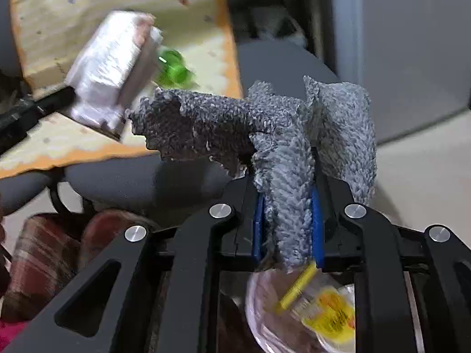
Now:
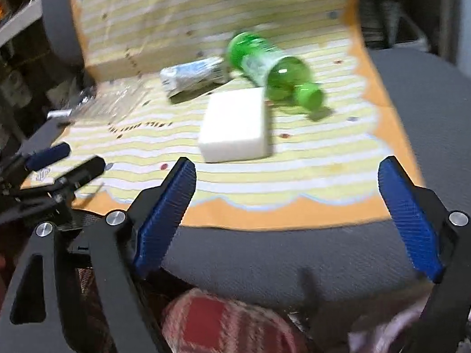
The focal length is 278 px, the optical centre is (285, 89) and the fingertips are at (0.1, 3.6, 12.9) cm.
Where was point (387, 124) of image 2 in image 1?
[232, 90]
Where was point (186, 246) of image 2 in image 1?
[90, 171]
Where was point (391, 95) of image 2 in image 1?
[240, 72]
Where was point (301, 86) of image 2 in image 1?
[172, 68]
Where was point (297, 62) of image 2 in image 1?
[175, 54]
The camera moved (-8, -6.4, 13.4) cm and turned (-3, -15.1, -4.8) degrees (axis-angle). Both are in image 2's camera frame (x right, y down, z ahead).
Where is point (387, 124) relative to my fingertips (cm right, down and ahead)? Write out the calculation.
Match in image 1: (232, 90)
Lens distortion: too large to triangulate
Depth ≈ 28.6 cm
Right of the camera ≈ 11.1 cm
Down from the camera ≈ 3.8 cm
From the fingertips = (right, down, depth) - fingertips = (11.1, 3.8, 28.6) - (0.1, 3.6, 12.9) = (11.0, 0.2, 15.7) cm
Between the fingers? no
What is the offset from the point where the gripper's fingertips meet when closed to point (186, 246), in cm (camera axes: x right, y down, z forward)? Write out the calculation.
Match in image 1: (90, 171)
Lens distortion: too large to triangulate
Depth ≈ 20.2 cm
Right of the camera ≈ -8.5 cm
Down from the camera ≈ 13.6 cm
From the fingertips = (right, down, depth) - fingertips = (-8.5, 13.6, 20.2) - (0.1, 3.6, 12.9) = (-8.6, 10.0, 7.3) cm
Between the fingers? no
